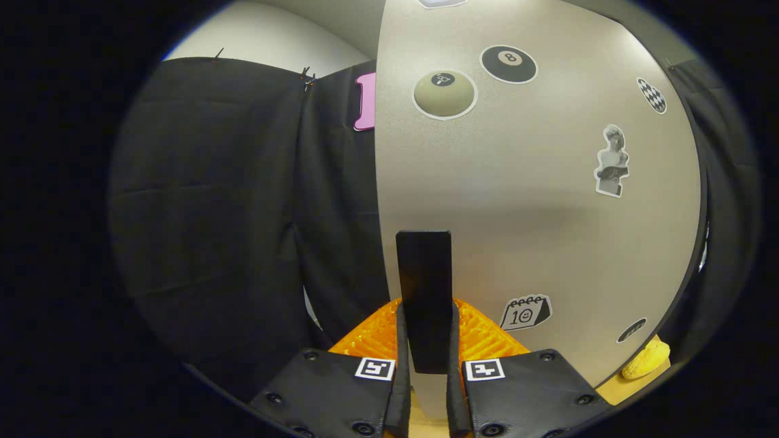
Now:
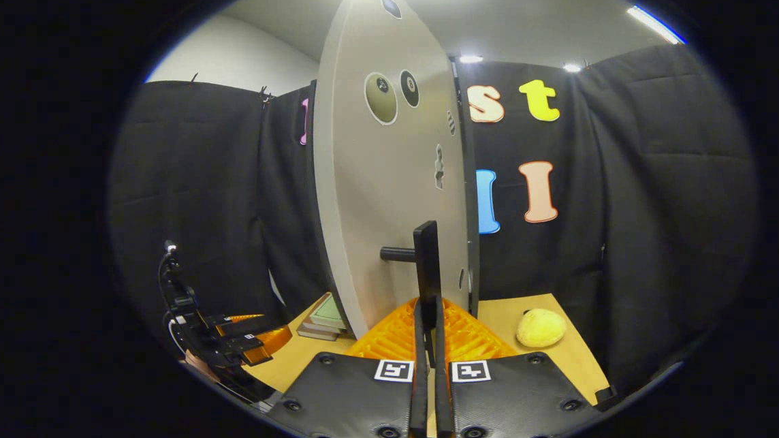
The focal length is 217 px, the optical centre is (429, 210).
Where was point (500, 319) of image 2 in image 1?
hidden
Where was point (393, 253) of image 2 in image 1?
moved
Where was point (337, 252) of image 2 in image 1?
moved
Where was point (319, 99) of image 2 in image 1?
moved
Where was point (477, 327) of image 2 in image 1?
on the gripper
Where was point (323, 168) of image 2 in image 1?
moved
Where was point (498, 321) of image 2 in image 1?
hidden
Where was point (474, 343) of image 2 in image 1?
on the gripper
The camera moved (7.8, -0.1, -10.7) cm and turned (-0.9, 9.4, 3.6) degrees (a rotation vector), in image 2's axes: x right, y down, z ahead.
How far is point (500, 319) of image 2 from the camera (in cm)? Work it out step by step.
Same point in image 1: hidden, so can't triangulate
Estimated depth: about 73.4 cm
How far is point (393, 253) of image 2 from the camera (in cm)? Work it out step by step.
Same point in image 1: it moved, so can't triangulate
Estimated depth: about 12.7 cm
